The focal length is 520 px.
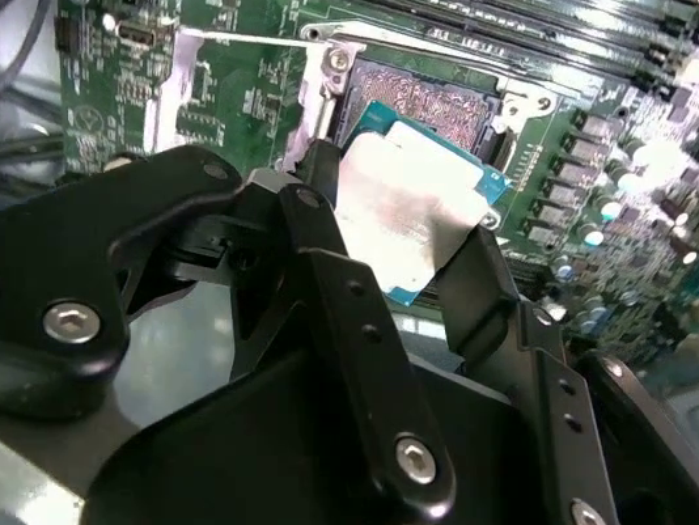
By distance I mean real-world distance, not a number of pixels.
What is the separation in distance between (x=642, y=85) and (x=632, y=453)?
14.6 cm

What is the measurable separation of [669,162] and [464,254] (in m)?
0.123

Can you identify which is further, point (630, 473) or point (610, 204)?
point (610, 204)

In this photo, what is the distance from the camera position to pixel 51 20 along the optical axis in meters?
0.209

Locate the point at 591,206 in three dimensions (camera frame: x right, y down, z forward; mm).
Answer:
(107, -25, 226)

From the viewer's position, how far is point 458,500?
0.232ft

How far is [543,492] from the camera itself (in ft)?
0.236

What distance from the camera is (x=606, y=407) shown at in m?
0.109

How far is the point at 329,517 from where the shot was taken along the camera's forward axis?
0.062 metres

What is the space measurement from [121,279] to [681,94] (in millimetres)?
192

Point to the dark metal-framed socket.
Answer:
[430, 94]

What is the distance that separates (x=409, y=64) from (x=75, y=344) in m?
0.168

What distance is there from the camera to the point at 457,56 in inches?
7.61

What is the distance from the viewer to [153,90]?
8.25 inches

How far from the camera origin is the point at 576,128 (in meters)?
0.206

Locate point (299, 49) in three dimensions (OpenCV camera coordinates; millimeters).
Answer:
(-19, -82, 197)

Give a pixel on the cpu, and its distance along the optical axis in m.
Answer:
(407, 200), 0.148 m

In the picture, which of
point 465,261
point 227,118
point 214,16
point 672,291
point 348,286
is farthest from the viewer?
point 672,291

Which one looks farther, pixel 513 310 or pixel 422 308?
pixel 422 308
